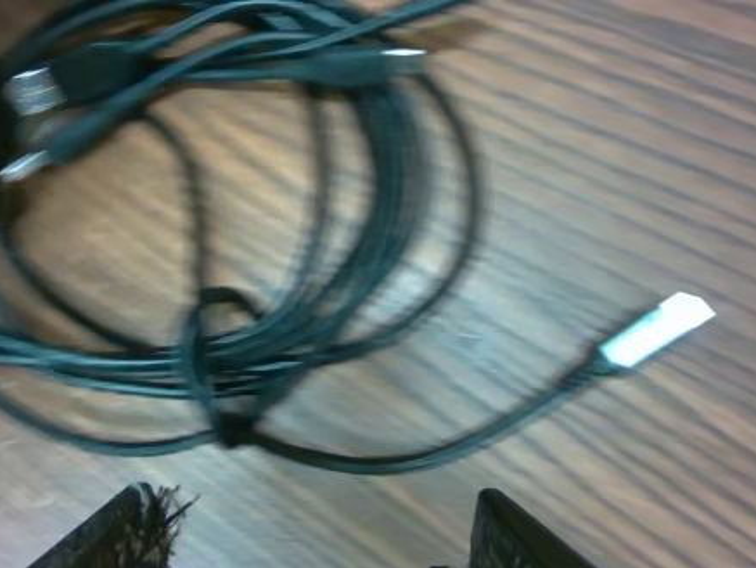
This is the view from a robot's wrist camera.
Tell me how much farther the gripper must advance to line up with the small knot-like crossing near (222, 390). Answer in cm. 7.6 cm
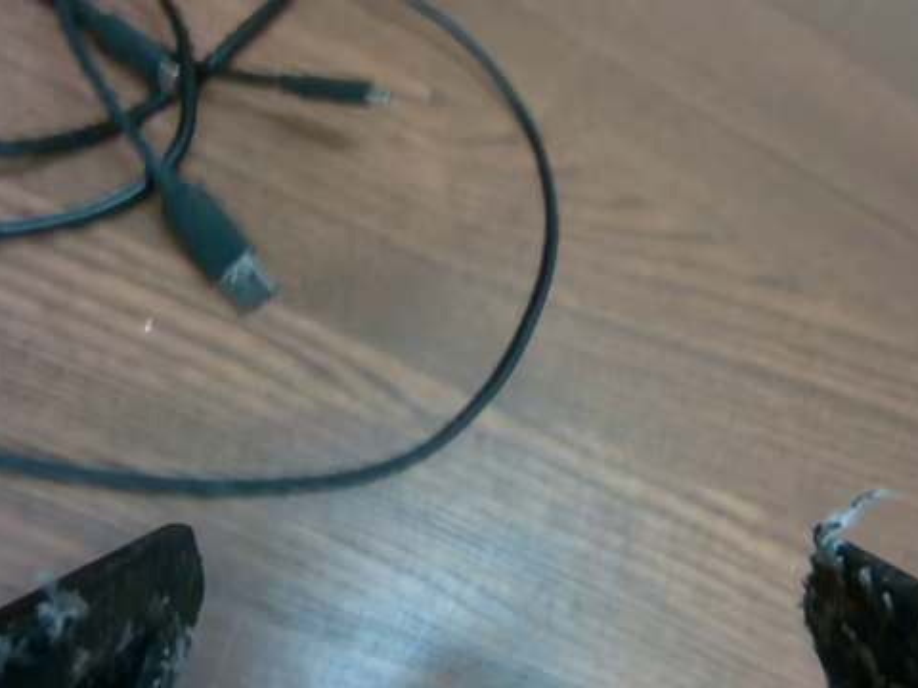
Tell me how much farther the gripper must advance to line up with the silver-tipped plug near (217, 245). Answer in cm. 9.6 cm
